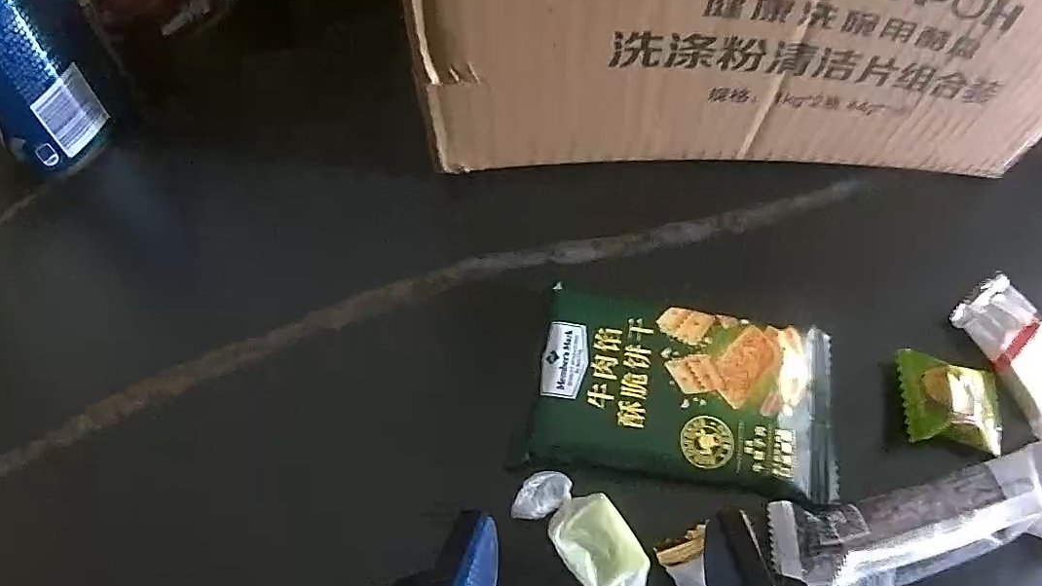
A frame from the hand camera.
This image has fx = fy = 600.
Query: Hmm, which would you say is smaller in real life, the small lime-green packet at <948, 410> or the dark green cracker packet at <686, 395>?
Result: small lime-green packet
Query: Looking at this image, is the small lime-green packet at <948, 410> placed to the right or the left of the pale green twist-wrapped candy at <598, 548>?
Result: right
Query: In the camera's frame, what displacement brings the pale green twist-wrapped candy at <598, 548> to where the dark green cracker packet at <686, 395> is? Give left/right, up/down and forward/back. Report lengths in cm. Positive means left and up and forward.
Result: [-2.3, +3.7, +1.4]
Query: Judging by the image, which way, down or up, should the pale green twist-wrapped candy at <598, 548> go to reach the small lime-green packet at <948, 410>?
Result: up
